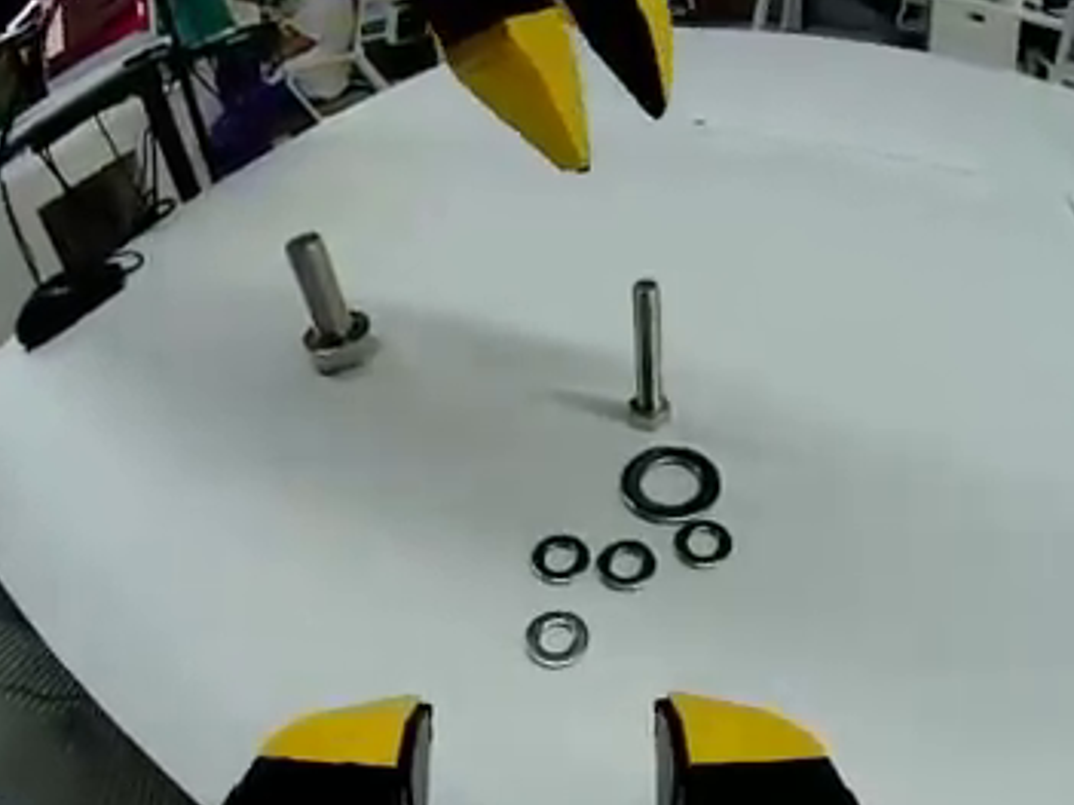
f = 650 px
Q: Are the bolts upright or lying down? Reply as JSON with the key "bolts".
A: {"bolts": "upright"}
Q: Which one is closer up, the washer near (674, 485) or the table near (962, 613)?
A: The table.
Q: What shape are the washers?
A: Round, flat rings.
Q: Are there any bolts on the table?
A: Yes, there are.
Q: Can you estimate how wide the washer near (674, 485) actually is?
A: Approximately 0.037 m.
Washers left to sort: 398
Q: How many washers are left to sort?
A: There are 398 washers left to sort.
